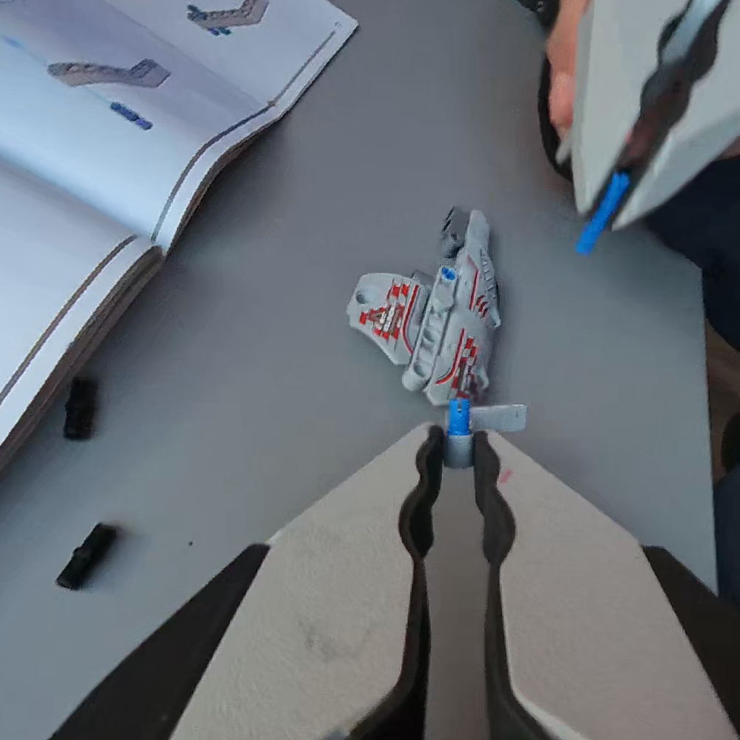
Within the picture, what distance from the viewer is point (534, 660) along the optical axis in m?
0.068

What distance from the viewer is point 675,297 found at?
12.78 inches

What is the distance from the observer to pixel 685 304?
32.5cm

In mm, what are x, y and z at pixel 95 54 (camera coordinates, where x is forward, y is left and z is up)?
(221, 79, 90)

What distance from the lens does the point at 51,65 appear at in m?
0.204

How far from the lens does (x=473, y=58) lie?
1.195ft

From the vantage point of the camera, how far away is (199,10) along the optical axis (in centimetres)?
28.1

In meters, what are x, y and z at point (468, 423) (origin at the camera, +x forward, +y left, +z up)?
(0.141, -0.025, -0.014)

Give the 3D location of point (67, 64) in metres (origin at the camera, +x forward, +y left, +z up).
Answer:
(0.208, 0.081, 0.082)

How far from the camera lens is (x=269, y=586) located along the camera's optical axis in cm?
8.6

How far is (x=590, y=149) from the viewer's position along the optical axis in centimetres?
18.0

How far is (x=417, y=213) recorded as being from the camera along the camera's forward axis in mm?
268
